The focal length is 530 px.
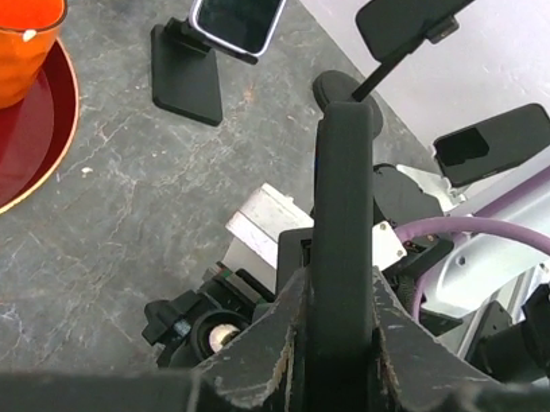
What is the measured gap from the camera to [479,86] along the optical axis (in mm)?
752

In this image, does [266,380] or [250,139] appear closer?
[266,380]

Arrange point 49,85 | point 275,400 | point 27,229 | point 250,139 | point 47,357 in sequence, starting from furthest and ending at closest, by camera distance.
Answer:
point 250,139
point 49,85
point 27,229
point 47,357
point 275,400

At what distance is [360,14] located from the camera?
612 millimetres

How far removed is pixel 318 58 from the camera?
2.447ft

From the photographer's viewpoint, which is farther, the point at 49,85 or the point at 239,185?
the point at 239,185

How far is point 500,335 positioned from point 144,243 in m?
0.39

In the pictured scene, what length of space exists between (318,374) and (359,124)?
0.183 feet

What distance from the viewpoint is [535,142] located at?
2.041 feet

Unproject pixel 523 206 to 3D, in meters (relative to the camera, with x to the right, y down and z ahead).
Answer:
(0.148, 0.000, 0.299)

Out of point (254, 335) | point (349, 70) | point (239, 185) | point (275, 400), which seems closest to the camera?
point (275, 400)

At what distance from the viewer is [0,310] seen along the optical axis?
0.34 metres

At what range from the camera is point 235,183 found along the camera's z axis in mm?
509

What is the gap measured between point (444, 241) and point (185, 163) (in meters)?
0.27

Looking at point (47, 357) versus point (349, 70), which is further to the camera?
point (349, 70)

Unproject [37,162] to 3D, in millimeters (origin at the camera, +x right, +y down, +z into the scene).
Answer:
(-168, -31, 400)

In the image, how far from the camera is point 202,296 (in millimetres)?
258

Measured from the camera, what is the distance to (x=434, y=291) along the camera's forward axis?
0.34 m

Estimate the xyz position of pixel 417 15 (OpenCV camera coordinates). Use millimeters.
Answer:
(157, -212, 571)

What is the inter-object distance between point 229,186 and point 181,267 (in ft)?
0.35

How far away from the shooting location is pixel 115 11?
0.55 metres

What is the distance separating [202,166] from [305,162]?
138mm
